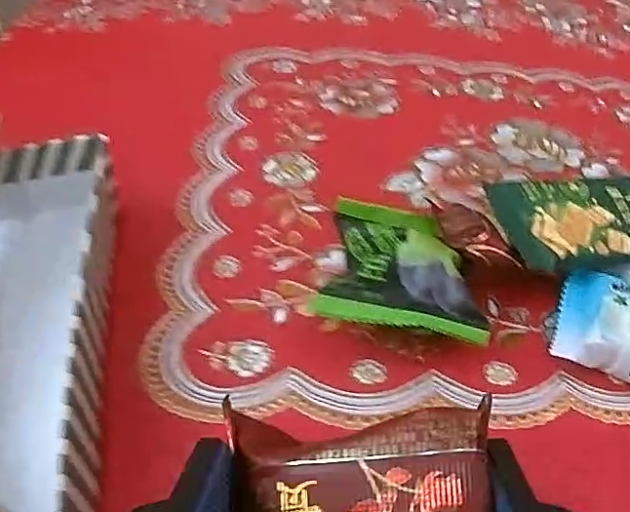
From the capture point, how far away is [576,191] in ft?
0.811

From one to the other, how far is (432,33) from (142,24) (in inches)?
8.80

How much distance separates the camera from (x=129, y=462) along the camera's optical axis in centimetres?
18.6

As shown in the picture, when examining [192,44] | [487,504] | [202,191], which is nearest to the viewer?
[487,504]

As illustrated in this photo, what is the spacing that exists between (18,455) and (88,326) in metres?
0.053

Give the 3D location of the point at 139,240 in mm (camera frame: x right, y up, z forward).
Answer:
(-78, 8, 261)

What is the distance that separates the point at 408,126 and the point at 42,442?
0.249 metres

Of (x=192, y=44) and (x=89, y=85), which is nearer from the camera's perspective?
(x=89, y=85)

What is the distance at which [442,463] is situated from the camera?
97 millimetres

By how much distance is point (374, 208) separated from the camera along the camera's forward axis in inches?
9.51

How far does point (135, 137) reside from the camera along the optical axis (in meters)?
0.320

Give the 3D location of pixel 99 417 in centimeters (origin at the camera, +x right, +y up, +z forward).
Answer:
(-7.5, -5.5, 19.4)

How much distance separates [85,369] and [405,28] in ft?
1.167

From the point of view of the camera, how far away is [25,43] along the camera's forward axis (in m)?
0.422

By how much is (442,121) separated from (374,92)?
0.047 meters

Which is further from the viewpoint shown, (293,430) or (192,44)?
(192,44)

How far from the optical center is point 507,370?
0.216 meters

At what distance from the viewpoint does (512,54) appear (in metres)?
0.415

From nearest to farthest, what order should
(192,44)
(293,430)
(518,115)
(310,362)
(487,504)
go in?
(487,504) → (293,430) → (310,362) → (518,115) → (192,44)

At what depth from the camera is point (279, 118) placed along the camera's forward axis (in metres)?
0.333

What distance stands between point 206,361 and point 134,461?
0.047m

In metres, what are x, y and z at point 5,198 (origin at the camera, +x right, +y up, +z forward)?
(-0.146, 0.029, 0.256)
